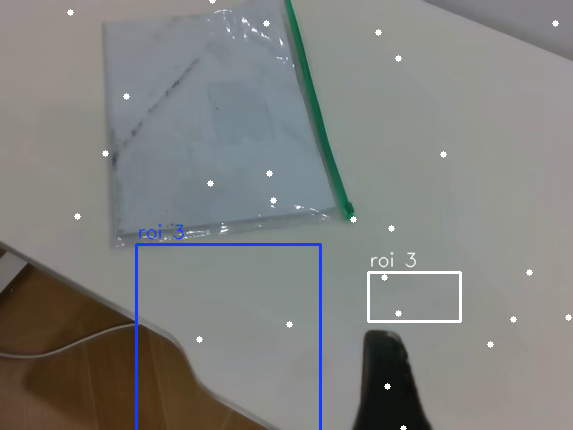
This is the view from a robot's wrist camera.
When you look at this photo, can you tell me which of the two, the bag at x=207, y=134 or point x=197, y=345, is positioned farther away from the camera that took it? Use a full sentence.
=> Of the bag at x=207, y=134 and point x=197, y=345, the more remote from the camera is the bag at x=207, y=134.
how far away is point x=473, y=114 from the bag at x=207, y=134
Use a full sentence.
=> A string stretched from the bag at x=207, y=134 to point x=473, y=114 would measure 310 millimetres.
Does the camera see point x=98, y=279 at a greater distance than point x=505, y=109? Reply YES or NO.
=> NO
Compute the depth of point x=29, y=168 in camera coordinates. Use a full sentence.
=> From where the picture was taken, point x=29, y=168 is about 550 millimetres away.
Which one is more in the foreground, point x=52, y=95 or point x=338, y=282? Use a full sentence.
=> When point x=52, y=95 and point x=338, y=282 are compared by distance to the camera, the closer is point x=338, y=282.
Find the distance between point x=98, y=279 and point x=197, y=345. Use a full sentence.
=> The real-world distance between point x=98, y=279 and point x=197, y=345 is approximately 109 millimetres.
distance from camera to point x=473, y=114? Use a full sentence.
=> From the lens, point x=473, y=114 is about 641 millimetres away.
